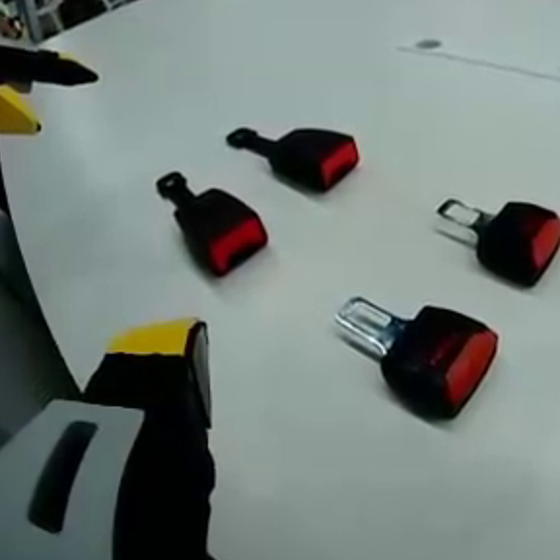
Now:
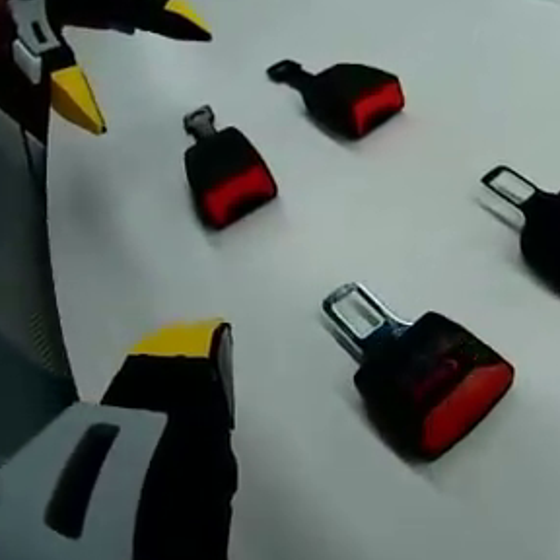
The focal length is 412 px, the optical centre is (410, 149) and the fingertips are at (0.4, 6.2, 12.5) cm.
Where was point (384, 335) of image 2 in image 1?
[392, 331]
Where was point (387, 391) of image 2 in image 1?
[406, 372]
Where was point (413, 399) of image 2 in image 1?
[429, 371]
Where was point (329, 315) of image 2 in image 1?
[342, 326]
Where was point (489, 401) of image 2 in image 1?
[485, 362]
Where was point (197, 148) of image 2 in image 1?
[184, 209]
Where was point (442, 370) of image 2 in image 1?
[447, 342]
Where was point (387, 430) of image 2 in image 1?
[412, 402]
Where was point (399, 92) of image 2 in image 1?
[355, 149]
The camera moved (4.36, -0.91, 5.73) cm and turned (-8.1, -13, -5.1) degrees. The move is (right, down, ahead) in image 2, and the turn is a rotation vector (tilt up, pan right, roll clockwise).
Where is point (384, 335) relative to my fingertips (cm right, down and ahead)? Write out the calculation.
Match in image 1: (392, 331)
Lens distortion: large, but it has little effect on this depth
Without the rotation = (392, 331) rotated by (8.1, 13, 5.1) degrees = (472, 268)
Shift in x = 472 - 384 = 88 px
Pixels from centre = 472 - 410 = 62 px
Depth = (focal length * move right - pixels from centre * move ahead) / shift = (412 * 4.36 - 62 * 5.73) / 88 = (1796.32 - 355.26) / 88 = 1441.06 / 88 = 16.4 cm
Right of the camera: about -1.2 cm
Down from the camera: about 8.0 cm
Offset = (right, down, depth) - fingertips = (-1.2, 8.0, 16.4) - (0.4, 6.2, 12.5) = (-1.6, 1.8, 3.9) cm
Between the fingers? no
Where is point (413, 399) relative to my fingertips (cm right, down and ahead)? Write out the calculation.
Match in image 1: (429, 371)
Lens distortion: large, but it has little effect on this depth
Without the rotation = (429, 371) rotated by (8.1, 13, 5.1) degrees = (504, 311)
Shift in x = 504 - 413 = 91 px
Pixels from centre = 504 - 410 = 94 px
Depth = (focal length * move right - pixels from centre * move ahead) / shift = (412 * 4.36 - 94 * 5.73) / 91 = (1796.32 - 538.62) / 91 = 1257.7 / 91 = 13.8 cm
Right of the camera: about 0.1 cm
Down from the camera: about 9.7 cm
Offset = (right, down, depth) - fingertips = (0.1, 9.7, 13.8) - (0.4, 6.2, 12.5) = (-0.3, 3.5, 1.3) cm
Between the fingers? no
